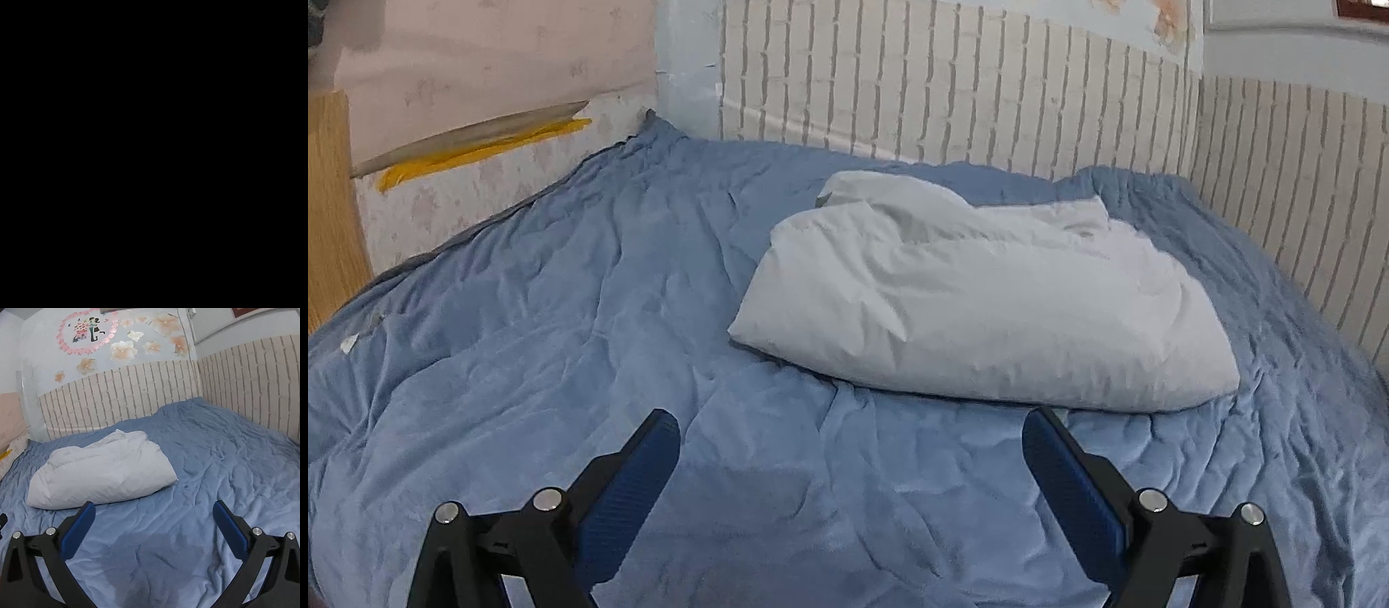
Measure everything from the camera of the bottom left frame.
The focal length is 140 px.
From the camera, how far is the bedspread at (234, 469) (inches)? roughly 17 inches
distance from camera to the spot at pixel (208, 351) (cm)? roughly 103 centimetres
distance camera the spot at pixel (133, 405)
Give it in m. roughly 1.46 metres
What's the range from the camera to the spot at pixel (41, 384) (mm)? roughly 1157 millimetres
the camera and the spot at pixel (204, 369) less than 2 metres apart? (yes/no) yes
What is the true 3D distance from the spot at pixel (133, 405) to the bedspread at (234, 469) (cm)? roughly 128 centimetres
